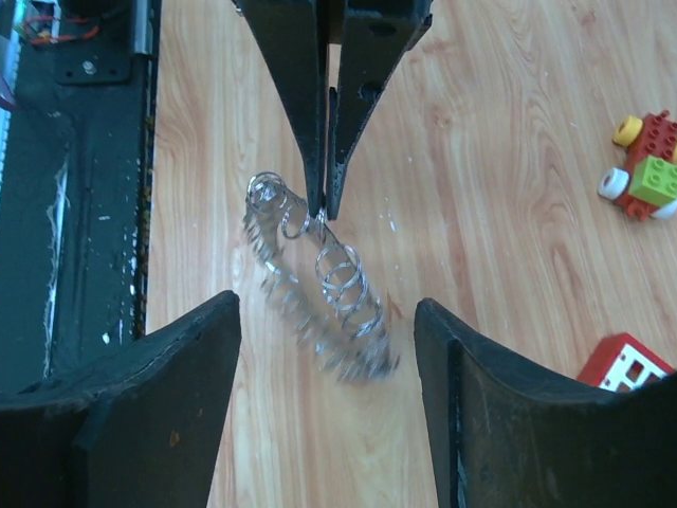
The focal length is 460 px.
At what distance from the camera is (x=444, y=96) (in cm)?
45.1

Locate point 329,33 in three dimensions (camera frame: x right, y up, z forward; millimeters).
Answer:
(-3, 74, 150)

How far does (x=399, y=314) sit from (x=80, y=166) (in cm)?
31.1

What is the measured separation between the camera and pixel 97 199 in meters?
0.397

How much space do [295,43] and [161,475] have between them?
120 mm

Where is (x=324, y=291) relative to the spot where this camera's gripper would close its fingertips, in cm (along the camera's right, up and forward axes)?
(-0.8, -1.4, 22.9)

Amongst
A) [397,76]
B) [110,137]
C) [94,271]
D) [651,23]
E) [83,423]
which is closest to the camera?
[83,423]

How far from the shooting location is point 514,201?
41.8 cm

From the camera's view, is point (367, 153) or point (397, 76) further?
point (397, 76)

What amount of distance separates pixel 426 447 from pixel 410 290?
0.124 meters

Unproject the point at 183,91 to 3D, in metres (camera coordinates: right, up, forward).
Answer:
(-0.150, 0.157, 0.439)

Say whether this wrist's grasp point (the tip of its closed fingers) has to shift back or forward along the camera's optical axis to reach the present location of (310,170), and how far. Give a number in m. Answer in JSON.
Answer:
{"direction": "forward", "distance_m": 0.040}

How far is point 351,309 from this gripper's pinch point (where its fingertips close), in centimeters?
22.1

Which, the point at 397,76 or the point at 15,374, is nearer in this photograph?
the point at 15,374

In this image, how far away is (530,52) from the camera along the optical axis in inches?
18.68

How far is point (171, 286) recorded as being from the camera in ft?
1.236

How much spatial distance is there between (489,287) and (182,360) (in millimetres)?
336

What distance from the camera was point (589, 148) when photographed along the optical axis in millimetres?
440

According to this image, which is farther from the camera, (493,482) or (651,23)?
(651,23)

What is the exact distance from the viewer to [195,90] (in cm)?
43.9

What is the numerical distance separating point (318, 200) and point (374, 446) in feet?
0.736

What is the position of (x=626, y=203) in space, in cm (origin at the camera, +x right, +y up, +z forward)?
(26.1, 4.6, 40.4)

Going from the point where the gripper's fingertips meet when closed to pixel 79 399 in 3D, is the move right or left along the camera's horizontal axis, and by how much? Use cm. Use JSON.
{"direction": "left", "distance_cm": 3.2}

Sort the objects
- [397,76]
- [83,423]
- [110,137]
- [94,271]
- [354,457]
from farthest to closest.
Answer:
1. [397,76]
2. [110,137]
3. [94,271]
4. [354,457]
5. [83,423]

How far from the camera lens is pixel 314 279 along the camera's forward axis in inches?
15.09

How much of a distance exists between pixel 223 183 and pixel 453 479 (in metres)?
0.362

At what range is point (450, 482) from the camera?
0.296 ft
